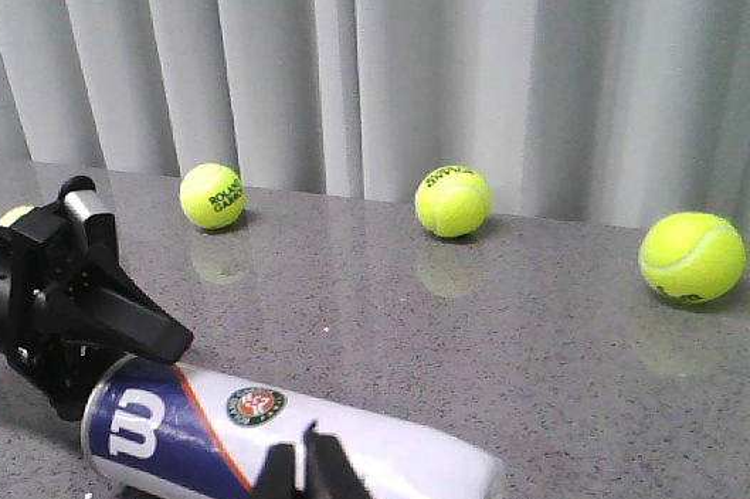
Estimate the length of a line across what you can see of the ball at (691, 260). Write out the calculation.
Actual span ≈ 6.6 cm
Endpoints: (691, 211), (691, 302)
Span in pixels = 302 − 211 = 91 px
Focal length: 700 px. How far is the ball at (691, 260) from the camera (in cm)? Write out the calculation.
Depth = focal length × actual span ÷ span in pixels = 700 × 6.6 ÷ 91 = 50.8 cm
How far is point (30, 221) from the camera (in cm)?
37.5
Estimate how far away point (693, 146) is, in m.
0.616
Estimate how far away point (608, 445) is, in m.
0.406
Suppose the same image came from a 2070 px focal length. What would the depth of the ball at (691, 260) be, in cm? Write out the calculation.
Depth = focal length × actual span ÷ span in pixels = 2070 × 6.6 ÷ 91 = 150.1 cm
